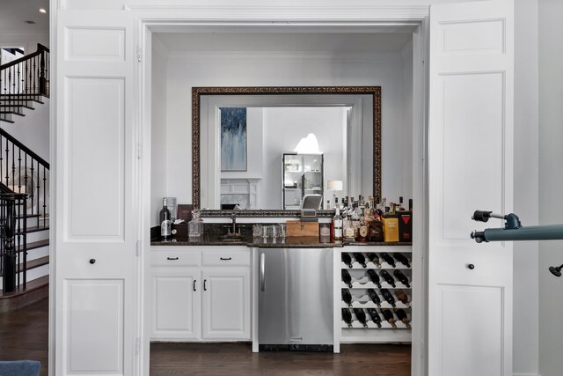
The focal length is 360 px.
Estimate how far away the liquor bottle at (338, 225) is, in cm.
328.9
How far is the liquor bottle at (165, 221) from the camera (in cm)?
345.7
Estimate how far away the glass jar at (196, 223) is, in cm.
351.9
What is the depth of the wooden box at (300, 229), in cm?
342.4
